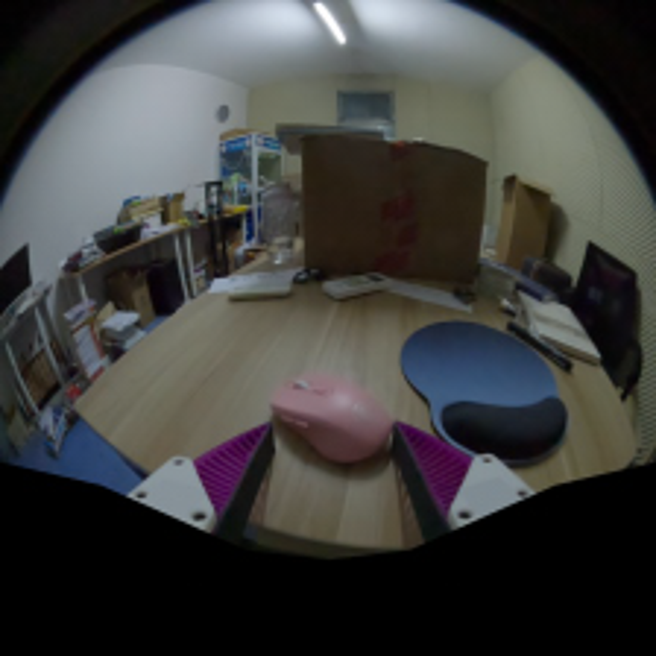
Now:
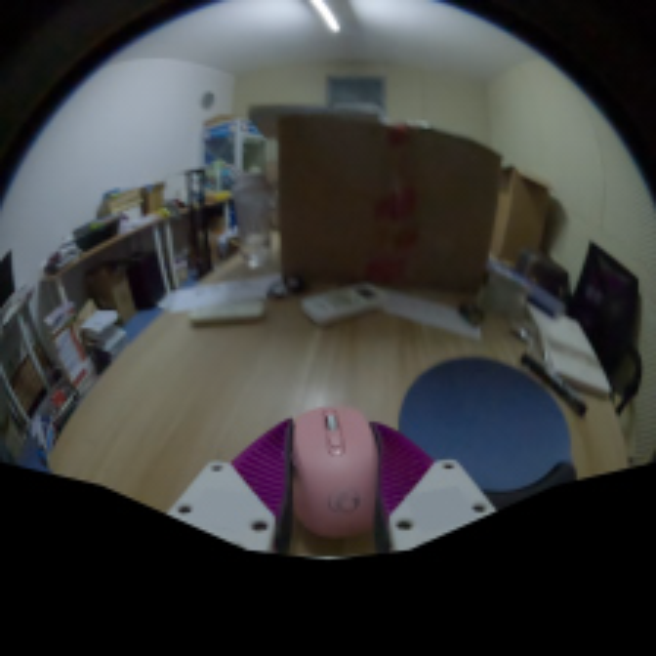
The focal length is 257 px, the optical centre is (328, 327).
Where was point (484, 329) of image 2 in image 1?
[475, 306]
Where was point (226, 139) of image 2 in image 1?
[243, 153]
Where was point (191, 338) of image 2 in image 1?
[228, 310]
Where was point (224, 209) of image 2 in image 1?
[241, 222]
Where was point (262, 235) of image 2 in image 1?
[286, 237]
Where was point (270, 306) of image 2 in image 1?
[296, 287]
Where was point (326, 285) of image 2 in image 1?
[342, 275]
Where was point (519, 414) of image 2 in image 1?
[504, 361]
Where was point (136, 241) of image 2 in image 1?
[156, 249]
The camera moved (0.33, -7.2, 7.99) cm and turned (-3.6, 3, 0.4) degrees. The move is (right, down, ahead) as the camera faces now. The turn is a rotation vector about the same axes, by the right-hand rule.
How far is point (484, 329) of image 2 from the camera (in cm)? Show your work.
In image 1: (475, 306)
Lens distortion: too large to triangulate
Depth ≈ 36.5 cm
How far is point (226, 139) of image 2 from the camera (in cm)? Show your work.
In image 1: (243, 153)
Lens distortion: too large to triangulate
Depth ≈ 240.7 cm
